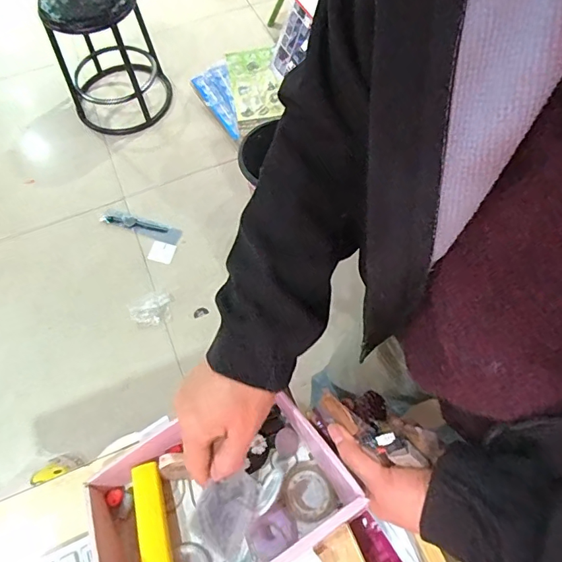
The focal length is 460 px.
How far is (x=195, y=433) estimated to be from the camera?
34.8 cm

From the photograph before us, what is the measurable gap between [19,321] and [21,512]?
3.552 feet

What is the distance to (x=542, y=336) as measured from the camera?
0.213 metres

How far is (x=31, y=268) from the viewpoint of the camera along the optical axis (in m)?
1.411

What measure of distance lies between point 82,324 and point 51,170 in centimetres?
62.7

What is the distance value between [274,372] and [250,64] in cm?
170.6

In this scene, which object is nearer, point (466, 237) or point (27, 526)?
point (466, 237)

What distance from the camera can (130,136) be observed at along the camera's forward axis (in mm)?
1658

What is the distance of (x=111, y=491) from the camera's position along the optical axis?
16.56 inches

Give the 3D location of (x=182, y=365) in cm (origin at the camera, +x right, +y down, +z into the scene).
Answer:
(-27.9, 23.2, 130.3)

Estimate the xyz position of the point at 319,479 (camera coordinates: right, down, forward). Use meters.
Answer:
(0.032, 0.170, 0.424)

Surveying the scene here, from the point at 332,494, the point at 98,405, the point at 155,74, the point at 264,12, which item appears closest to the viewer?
the point at 332,494

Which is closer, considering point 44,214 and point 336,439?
point 336,439

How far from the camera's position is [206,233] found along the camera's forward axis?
4.825 ft

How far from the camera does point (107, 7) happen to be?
1.292 meters

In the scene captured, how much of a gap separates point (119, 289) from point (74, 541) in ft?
3.439

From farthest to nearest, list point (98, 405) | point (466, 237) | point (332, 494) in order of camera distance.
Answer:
point (98, 405) > point (332, 494) > point (466, 237)

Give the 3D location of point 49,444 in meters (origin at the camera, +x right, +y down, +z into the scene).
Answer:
(-0.591, 0.411, 1.184)

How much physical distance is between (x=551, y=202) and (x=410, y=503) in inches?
9.61

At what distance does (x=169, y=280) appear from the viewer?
1397 millimetres

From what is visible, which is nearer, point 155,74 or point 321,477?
point 321,477

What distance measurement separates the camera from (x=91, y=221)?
148.0cm

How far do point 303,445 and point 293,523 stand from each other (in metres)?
0.062
